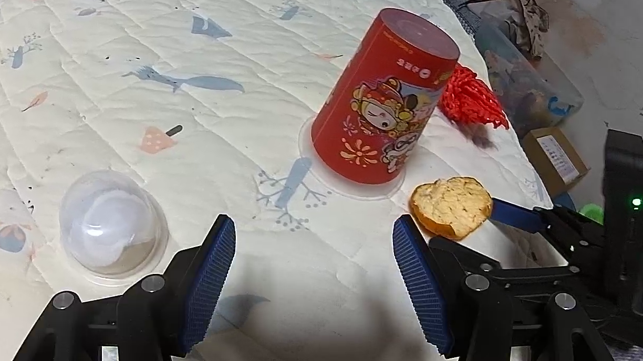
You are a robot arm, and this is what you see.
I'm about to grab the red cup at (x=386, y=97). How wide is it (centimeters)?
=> 6.2 centimeters
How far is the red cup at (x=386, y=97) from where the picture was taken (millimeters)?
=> 181 millimeters
